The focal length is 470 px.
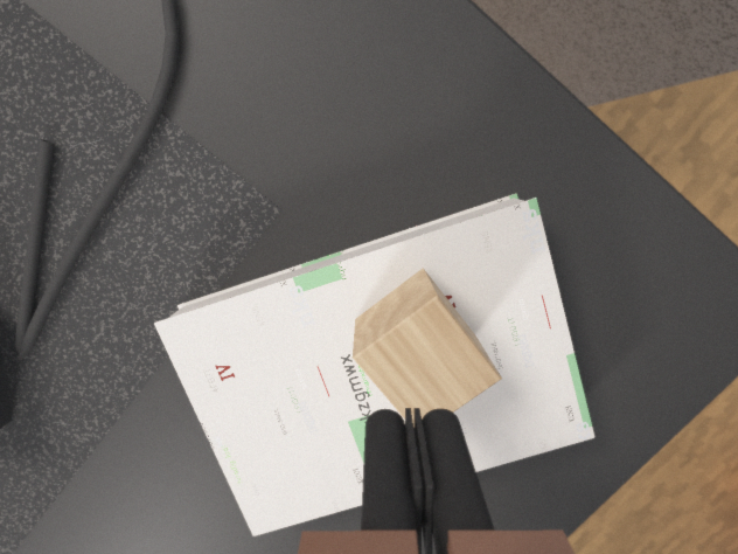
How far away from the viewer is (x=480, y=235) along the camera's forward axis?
7.76 inches

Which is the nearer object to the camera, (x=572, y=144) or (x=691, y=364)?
(x=572, y=144)

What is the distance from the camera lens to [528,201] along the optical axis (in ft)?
0.636

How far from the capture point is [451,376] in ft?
0.542

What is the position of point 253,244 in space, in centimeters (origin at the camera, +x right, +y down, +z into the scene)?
(-5.5, -1.5, 22.5)

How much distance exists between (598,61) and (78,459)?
0.702 meters

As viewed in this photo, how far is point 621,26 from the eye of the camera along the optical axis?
52.6 centimetres

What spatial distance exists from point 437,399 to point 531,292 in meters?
0.069

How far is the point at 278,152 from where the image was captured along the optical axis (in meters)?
0.215

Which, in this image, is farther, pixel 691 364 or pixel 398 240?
pixel 691 364

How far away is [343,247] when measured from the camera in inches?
8.89

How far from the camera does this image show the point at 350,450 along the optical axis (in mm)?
221

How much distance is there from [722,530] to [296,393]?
143.2cm

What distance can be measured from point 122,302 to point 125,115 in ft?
0.287

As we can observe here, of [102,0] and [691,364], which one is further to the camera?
[691,364]

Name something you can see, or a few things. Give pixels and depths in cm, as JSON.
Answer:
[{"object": "block", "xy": [422, 350], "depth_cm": 16.3}, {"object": "book", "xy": [310, 385], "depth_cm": 21.3}]

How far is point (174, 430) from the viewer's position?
249mm

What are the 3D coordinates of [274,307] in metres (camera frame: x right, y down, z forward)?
(-0.041, 0.013, 0.204)
